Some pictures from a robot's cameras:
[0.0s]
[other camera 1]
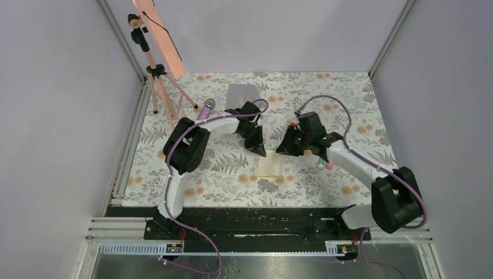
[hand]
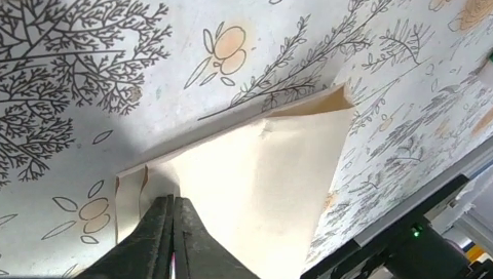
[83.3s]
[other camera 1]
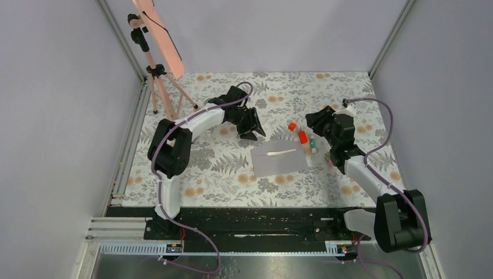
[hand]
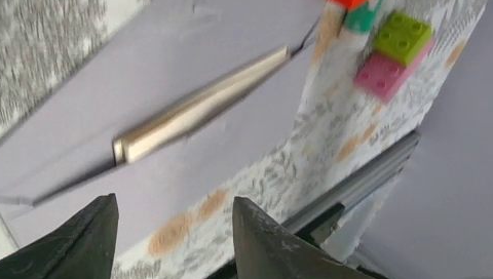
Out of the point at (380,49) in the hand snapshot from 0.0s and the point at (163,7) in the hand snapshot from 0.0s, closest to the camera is the point at (163,7) in the hand snapshot from 0.0s.
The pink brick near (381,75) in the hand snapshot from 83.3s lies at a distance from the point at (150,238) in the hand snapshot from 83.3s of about 23.9 cm.
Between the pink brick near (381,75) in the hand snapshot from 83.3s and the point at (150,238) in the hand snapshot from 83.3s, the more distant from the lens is the pink brick near (381,75) in the hand snapshot from 83.3s.
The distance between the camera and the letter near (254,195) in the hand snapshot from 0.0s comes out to 17.5 cm.
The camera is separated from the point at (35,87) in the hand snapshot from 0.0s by 8.5 cm.
